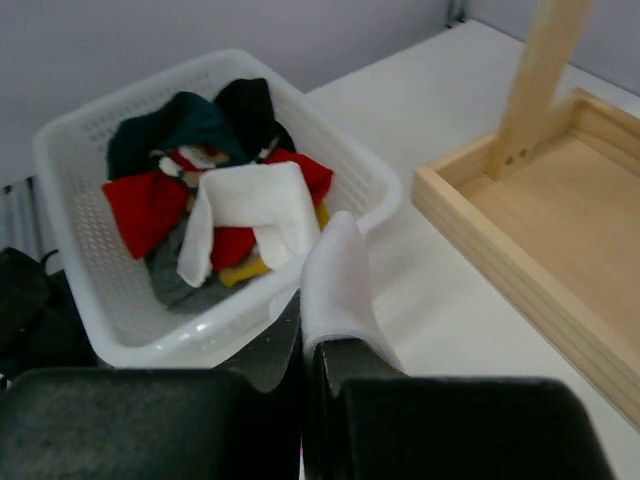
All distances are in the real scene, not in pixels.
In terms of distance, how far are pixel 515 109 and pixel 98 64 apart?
50.6 centimetres

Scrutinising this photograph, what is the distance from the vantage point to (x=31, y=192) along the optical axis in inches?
20.96

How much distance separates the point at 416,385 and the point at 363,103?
579mm

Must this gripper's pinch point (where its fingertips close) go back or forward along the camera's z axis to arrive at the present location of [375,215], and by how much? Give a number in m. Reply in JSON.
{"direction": "forward", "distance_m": 0.158}

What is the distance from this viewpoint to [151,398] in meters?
0.032

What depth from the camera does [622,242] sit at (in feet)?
1.241

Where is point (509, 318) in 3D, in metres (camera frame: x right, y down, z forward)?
(0.171, 0.068, 0.351)

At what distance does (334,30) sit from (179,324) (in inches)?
20.81

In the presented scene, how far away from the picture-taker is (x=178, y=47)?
1.770 feet

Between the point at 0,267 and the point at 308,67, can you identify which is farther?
the point at 308,67

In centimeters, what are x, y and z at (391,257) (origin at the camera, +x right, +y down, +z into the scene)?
(7.4, 1.5, 40.5)

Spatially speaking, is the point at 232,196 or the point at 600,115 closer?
the point at 232,196

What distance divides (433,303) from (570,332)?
0.365 feet

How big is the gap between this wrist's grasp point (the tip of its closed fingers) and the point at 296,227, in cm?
18.1

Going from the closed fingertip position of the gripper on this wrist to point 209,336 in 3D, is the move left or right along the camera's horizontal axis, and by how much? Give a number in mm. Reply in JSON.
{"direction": "left", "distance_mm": 72}

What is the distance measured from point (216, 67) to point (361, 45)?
1.013 feet

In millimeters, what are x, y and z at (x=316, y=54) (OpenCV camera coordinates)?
(-6, -317, 655)

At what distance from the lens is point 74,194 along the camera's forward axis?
0.399 meters

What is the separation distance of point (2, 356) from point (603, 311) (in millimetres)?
498

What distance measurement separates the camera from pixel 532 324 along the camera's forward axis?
34.3 cm

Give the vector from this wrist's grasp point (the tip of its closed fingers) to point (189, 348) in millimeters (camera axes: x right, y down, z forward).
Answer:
(-85, 51, 116)

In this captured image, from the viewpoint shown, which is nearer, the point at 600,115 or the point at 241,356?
the point at 241,356

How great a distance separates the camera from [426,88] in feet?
1.877

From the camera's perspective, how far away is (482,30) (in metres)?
0.653

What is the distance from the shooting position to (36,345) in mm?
317

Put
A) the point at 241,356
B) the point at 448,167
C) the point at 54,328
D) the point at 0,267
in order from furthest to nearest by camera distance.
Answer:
1. the point at 448,167
2. the point at 54,328
3. the point at 0,267
4. the point at 241,356

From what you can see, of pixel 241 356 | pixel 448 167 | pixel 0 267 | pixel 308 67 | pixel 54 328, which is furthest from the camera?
pixel 308 67
